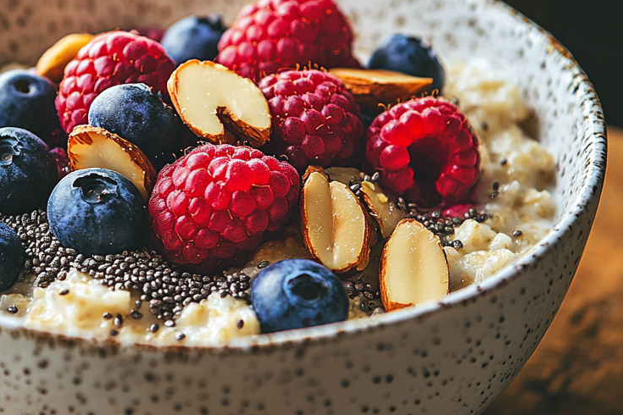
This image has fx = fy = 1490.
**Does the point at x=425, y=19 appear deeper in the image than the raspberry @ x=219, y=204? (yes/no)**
Yes

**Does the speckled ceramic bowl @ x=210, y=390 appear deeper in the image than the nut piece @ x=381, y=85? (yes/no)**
No

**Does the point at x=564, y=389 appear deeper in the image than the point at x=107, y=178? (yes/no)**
Yes

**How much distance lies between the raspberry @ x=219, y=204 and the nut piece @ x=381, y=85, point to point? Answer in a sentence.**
From the raspberry @ x=219, y=204 to the nut piece @ x=381, y=85 it is 52 millimetres.

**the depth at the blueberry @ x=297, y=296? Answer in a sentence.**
The image puts the blueberry @ x=297, y=296 at a depth of 235 millimetres.

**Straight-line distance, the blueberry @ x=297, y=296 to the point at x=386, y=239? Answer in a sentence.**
A straight line from the blueberry @ x=297, y=296 to the point at x=386, y=239 would be 32 millimetres long.

